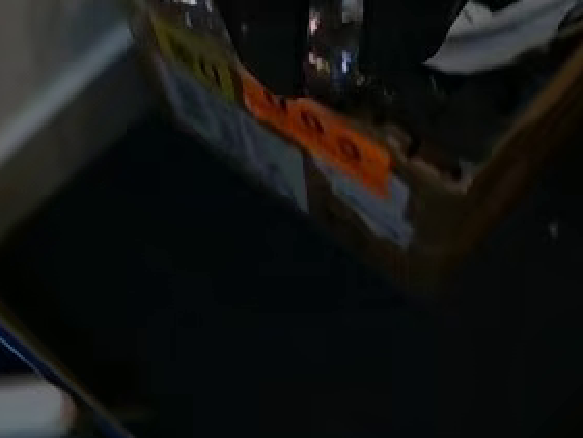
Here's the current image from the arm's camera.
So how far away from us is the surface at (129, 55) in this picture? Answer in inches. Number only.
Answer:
19.1
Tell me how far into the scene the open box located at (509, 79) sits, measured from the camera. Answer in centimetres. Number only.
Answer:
37.7
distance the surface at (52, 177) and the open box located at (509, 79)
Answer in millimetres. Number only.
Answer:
276
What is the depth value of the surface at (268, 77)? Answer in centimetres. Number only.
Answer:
9.2
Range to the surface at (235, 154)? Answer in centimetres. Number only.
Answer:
48.9
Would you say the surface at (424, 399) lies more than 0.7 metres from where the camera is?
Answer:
nope
